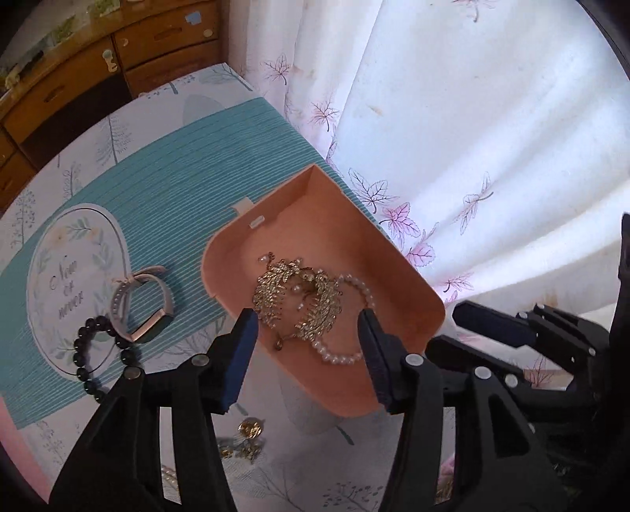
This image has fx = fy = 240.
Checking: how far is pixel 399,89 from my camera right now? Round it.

Somewhere near 0.24 m.

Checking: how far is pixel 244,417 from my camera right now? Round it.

Somewhere near 0.16 m.

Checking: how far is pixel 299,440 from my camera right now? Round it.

Somewhere near 0.16 m.

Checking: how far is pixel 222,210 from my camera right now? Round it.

Somewhere near 0.22 m.

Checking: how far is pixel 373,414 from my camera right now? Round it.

Somewhere near 0.18 m.

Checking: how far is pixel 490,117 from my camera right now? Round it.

Somewhere near 0.18 m.

